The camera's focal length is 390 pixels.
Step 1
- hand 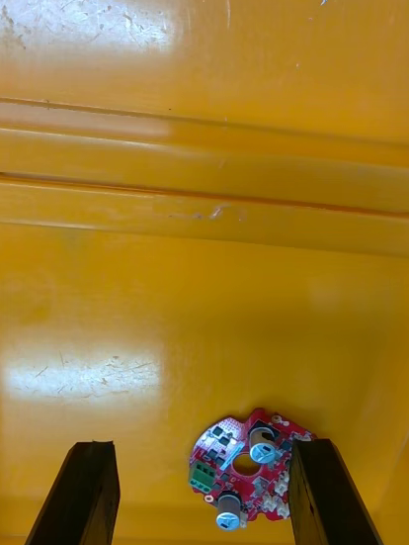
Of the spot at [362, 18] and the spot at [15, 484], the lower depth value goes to the spot at [362, 18].
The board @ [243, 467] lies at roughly 10.4 inches from the camera.
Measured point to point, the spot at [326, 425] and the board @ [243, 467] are 2.5 inches apart.
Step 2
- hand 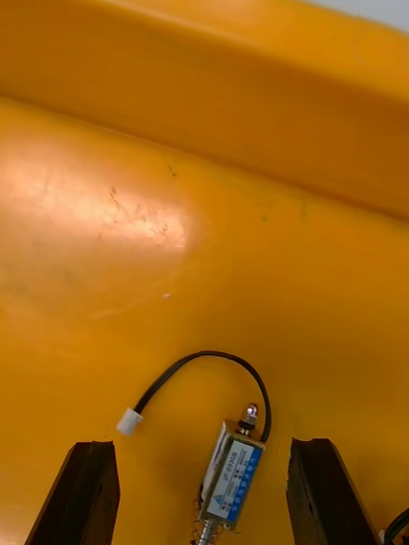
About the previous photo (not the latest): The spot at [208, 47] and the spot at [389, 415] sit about 9.6 inches from each other.
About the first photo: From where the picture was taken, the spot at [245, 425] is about 9.8 inches away.
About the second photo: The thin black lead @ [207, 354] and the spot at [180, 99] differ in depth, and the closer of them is the spot at [180, 99].
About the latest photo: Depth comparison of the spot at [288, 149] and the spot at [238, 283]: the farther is the spot at [238, 283].
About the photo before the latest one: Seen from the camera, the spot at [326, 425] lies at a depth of 10.2 inches.
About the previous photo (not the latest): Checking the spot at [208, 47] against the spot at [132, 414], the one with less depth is the spot at [208, 47].
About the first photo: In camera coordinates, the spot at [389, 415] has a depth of 10.1 inches.
